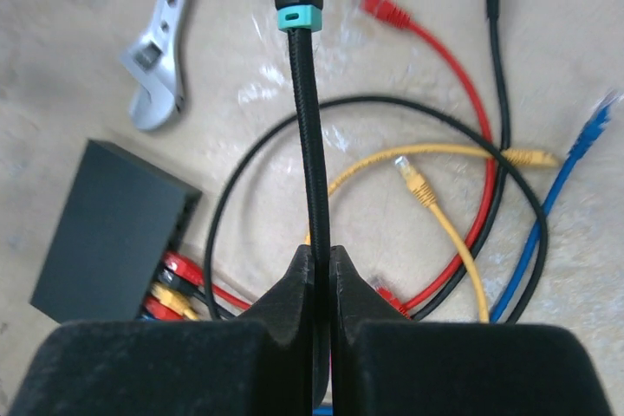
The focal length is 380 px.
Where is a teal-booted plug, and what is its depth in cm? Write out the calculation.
Location: (300, 16)
Edges: (279, 18), (321, 18)
Span in pixels = 321 − 279 = 42 px
Real span ≈ 1.2 cm
Depth = focal length × real span ÷ span in pixels = 380 × 1.2 ÷ 42 = 10.9 cm
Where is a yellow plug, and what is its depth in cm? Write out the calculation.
Location: (167, 296)
Edges: (152, 288), (196, 314)
Span in pixels = √((196 − 152)² + (314 − 288)²) = 51 px
Real span ≈ 4.2 cm
Depth = focal length × real span ÷ span in pixels = 380 × 4.2 ÷ 51 = 31.3 cm
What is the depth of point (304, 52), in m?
0.104
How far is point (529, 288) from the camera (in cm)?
25.5
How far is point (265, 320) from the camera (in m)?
0.077
